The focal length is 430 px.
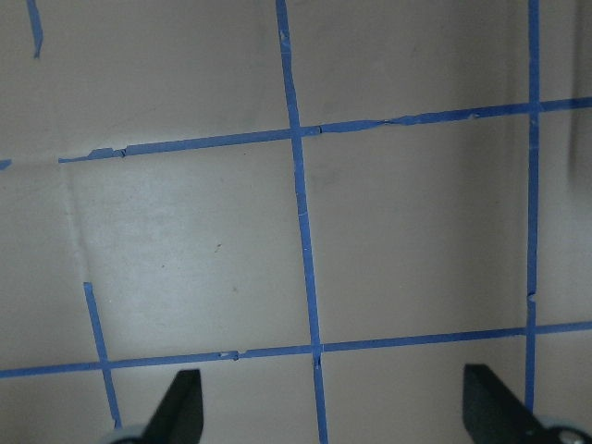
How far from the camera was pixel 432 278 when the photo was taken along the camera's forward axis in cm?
46.5

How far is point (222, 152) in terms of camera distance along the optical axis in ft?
1.450

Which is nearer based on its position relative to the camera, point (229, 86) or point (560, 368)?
point (229, 86)

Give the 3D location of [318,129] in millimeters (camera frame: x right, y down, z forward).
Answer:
(17, -91, 434)

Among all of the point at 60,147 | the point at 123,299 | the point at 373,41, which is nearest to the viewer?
the point at 373,41

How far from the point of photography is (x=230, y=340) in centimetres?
48.7

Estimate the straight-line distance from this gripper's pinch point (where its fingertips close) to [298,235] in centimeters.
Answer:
30.2

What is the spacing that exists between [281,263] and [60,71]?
298 millimetres

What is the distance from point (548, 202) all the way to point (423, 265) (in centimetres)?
14.4

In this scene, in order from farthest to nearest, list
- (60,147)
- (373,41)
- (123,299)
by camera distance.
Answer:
(123,299)
(60,147)
(373,41)

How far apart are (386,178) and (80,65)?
0.330 m

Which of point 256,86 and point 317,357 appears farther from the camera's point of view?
point 317,357

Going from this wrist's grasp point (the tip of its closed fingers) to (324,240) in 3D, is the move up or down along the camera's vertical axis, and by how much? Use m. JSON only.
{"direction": "up", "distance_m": 0.037}

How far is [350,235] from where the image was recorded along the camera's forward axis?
457 millimetres

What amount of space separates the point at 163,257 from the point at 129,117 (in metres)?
0.152

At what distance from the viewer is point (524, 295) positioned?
1.531 ft

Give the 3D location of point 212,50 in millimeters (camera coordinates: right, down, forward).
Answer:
(-88, -166, 421)

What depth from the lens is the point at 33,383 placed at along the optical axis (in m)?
0.505

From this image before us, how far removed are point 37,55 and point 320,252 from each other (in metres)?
0.351

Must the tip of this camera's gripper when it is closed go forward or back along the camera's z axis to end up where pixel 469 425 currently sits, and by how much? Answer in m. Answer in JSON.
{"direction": "back", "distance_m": 0.019}

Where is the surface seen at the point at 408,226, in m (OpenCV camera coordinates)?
(0.113, 0.008, 0.454)

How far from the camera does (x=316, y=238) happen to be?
0.459 metres

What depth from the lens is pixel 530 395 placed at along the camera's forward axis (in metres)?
0.492

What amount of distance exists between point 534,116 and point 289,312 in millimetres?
326

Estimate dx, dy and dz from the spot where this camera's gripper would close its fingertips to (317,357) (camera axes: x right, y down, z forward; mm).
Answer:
(8, 98, 329)

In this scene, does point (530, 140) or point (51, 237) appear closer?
point (530, 140)

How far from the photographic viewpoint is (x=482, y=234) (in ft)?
1.488
